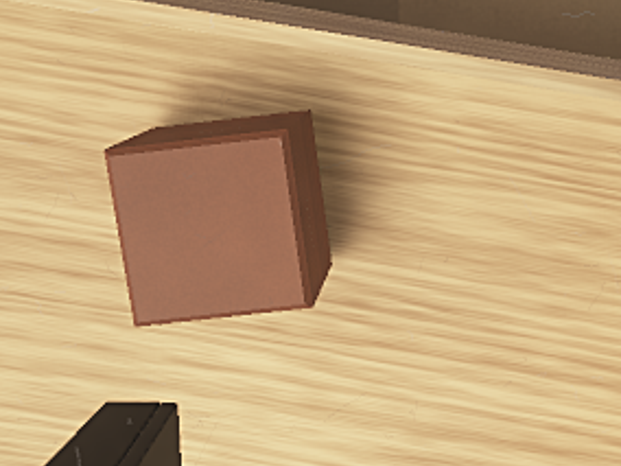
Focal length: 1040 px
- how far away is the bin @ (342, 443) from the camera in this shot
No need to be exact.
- 27 cm
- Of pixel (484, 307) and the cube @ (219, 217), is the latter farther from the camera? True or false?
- False
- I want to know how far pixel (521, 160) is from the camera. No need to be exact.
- 25 cm
